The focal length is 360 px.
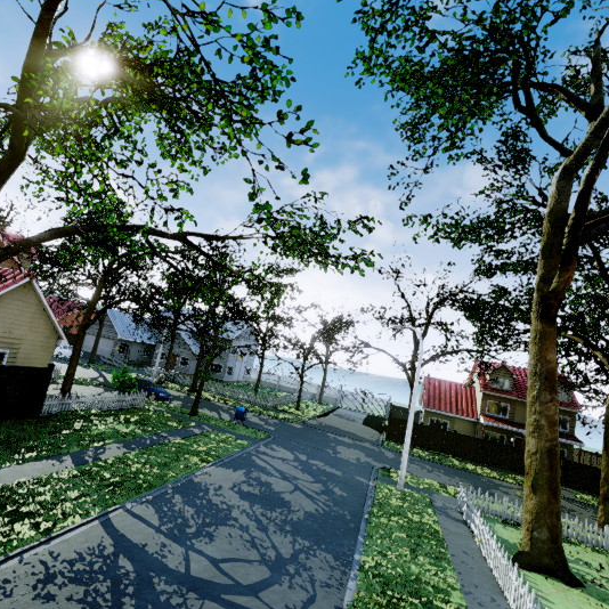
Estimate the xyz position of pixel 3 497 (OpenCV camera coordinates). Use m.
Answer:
(-8.00, 5.13, 9.19)

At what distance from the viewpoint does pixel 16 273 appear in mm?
18506

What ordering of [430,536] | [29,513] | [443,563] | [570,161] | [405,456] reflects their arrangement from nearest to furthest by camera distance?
[29,513] → [443,563] → [430,536] → [570,161] → [405,456]

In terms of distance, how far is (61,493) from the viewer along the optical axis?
10.2 meters

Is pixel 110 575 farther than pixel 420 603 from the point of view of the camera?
No

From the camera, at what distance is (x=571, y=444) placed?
34.4 metres

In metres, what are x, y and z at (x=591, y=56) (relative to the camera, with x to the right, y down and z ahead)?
(15.35, -13.39, 20.69)

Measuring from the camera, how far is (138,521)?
10109mm

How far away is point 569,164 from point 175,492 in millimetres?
20758

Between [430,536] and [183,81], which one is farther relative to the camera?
[430,536]

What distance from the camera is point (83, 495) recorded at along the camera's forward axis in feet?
34.8

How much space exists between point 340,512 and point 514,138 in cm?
2265

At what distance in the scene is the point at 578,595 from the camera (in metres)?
11.9

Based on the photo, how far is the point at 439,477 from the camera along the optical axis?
2467cm

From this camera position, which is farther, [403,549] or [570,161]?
[570,161]

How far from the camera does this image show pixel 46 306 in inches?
771

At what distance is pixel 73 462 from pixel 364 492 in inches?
500

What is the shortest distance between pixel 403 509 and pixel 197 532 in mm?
9874

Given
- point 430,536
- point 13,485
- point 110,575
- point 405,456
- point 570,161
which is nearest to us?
point 110,575

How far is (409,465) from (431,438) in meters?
9.25

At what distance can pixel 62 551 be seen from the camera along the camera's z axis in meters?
8.06

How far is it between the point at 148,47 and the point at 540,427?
17.3 m

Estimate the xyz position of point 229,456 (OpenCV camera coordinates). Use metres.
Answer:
(-3.85, 7.68, 18.25)
